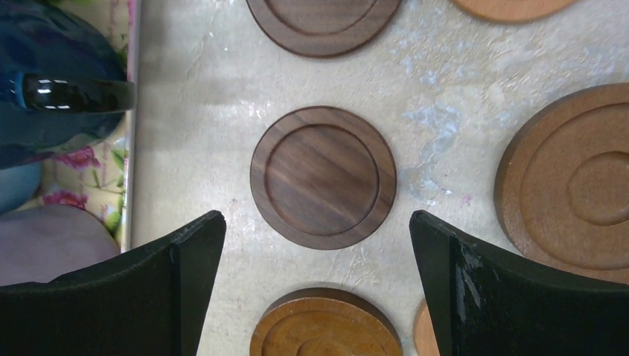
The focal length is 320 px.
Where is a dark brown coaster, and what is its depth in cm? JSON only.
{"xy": [323, 176], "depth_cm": 19.5}
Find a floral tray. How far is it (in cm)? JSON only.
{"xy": [84, 162], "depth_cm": 22.0}
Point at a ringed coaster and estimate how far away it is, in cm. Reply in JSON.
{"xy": [575, 185], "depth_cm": 17.3}
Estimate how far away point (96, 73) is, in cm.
17.6
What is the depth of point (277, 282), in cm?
22.6
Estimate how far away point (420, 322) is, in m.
0.211
